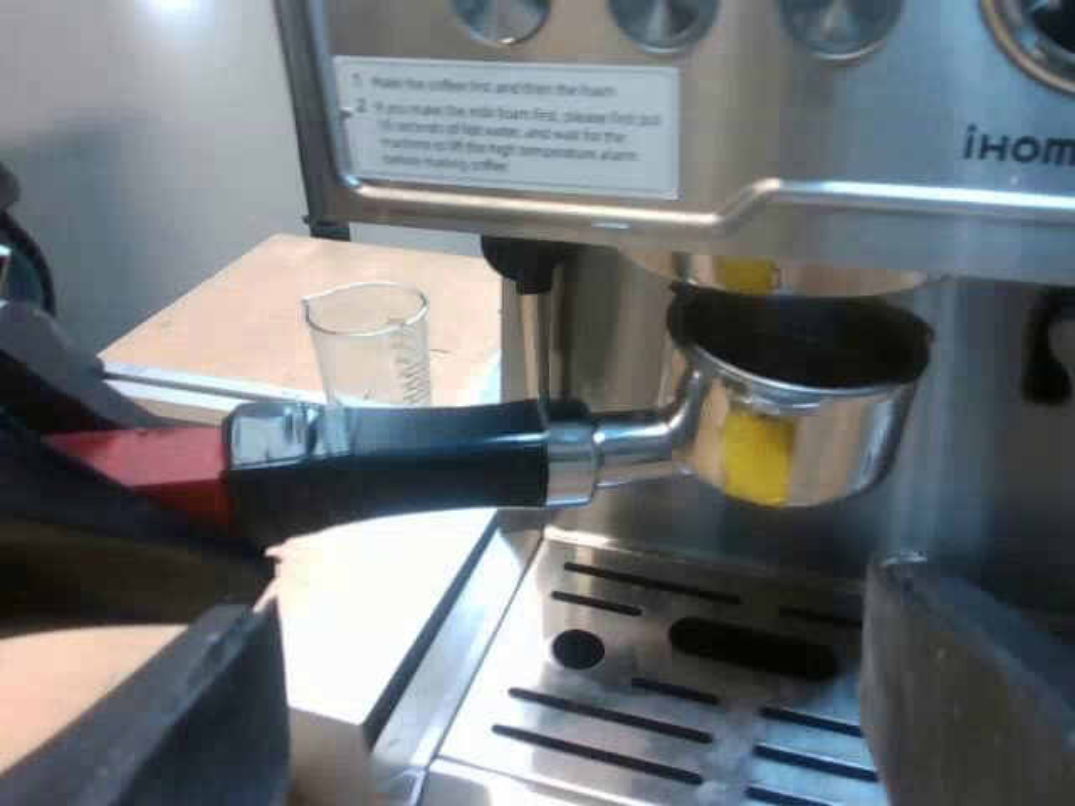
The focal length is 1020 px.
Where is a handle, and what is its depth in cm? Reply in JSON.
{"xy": [311, 469], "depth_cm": 22.5}
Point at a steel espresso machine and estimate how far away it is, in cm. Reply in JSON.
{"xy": [775, 222], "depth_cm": 19.8}
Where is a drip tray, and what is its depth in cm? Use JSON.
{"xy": [640, 679], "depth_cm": 33.5}
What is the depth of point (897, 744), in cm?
10.0
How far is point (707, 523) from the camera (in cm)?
37.5
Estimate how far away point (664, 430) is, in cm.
25.1
